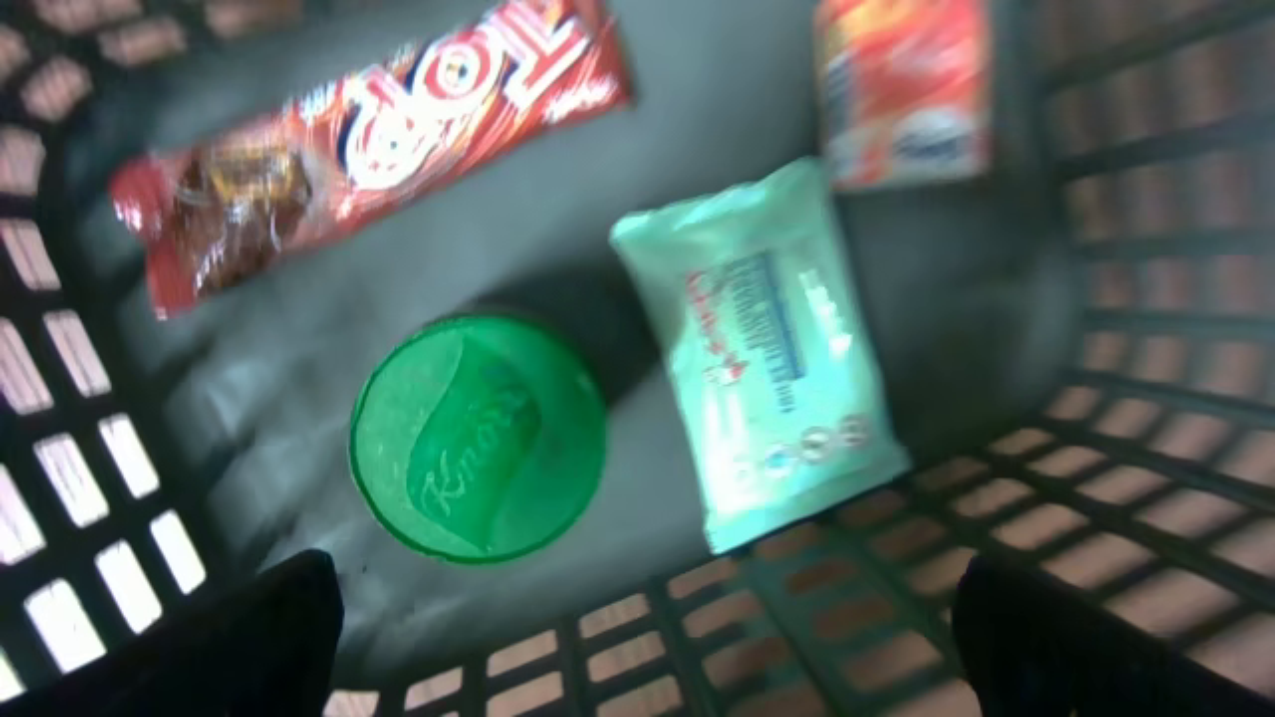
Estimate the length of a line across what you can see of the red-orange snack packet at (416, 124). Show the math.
Real size: about 17.5 cm
Edges: (143, 242), (615, 39)
Apparent size = sqrt((615 - 143)^2 + (242 - 39)^2) = 514 px
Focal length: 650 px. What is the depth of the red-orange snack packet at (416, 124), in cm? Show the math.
Depth = focal length * real size / apparent size = 650 * 17.5 / 514 = 22.1 cm
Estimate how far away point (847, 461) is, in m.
0.251
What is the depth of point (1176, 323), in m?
0.241
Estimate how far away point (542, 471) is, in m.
0.170
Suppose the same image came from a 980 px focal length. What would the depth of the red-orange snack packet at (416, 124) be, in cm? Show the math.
Depth = focal length * real size / apparent size = 980 * 17.5 / 514 = 33.4 cm
